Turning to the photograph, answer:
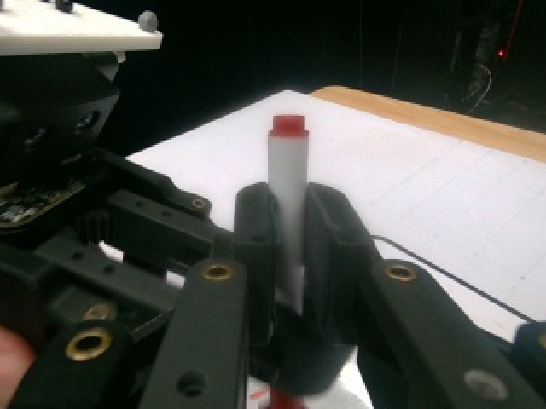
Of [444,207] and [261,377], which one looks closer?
[261,377]

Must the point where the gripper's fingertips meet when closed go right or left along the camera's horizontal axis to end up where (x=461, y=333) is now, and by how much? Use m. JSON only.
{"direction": "right", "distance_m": 0.029}

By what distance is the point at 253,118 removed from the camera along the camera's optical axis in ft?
1.636

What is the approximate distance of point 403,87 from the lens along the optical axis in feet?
4.789

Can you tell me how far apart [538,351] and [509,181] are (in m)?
0.308

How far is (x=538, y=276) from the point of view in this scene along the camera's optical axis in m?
0.243

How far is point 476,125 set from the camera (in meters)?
0.456

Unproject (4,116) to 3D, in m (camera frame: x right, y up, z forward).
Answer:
(-0.054, 0.018, 0.071)

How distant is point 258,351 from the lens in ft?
0.341

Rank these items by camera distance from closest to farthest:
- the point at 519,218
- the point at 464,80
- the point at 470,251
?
the point at 470,251
the point at 519,218
the point at 464,80

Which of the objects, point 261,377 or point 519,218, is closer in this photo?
point 261,377

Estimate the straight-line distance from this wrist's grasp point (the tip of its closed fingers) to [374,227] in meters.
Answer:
0.201

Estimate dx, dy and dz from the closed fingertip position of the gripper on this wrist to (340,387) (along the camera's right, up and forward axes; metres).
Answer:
(0.031, -0.086, 0.080)

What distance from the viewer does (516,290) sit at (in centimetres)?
23.7

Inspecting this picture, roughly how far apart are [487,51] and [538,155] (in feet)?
5.022

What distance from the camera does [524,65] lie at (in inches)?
62.71

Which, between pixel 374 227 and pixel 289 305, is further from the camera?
pixel 374 227

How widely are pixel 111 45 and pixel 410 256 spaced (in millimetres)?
238

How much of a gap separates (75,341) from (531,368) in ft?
0.265

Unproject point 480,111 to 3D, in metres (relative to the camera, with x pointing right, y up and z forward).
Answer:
(0.936, 0.421, 1.711)

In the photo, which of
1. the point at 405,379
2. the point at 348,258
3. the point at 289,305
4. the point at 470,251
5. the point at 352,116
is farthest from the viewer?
the point at 352,116

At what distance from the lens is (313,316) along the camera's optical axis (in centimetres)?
10.3

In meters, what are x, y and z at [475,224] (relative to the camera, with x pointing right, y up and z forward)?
(0.154, -0.015, 0.289)

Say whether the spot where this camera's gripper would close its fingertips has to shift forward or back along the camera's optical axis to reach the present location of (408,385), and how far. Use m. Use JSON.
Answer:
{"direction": "back", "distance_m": 0.047}

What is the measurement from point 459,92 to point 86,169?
1846mm

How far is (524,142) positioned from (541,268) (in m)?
0.220

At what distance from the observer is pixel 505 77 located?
165.6cm
